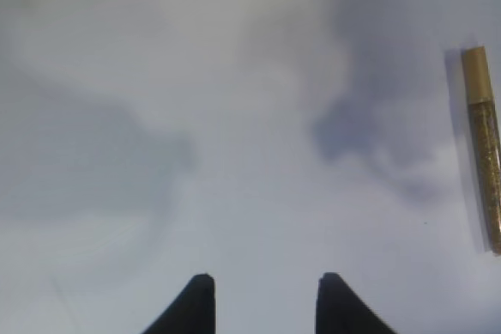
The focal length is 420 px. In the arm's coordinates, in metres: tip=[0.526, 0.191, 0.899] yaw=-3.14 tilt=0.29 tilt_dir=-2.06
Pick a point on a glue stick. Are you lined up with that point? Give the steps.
Glue stick: at (487, 151)
Going straight down, the gripper lands at: (231, 220)
Error right in the picture ≈ 0.155 m
Error up in the picture ≈ 0.043 m
Picture right, in the arm's axes = (cos(yaw), sin(yaw)) = (cos(-3.14), sin(-3.14)) = (-1.000, -0.002)
Picture up, in the arm's axes = (-sin(yaw), cos(yaw)) = (0.002, -1.000)
Move = error right × picture right + error up × picture up = 0.155 × (-1.000, -0.002) + 0.043 × (0.002, -1.000) = (-0.155, -0.043) m
Goal = tip + move = (0.526, 0.191) + (-0.155, -0.043) = (0.371, 0.148) m
Length of the move = √((-0.155)² + (-0.043)²) = 0.161 m
Lined up (within 0.02 m)? 0.161 ≥ 0.02, so no
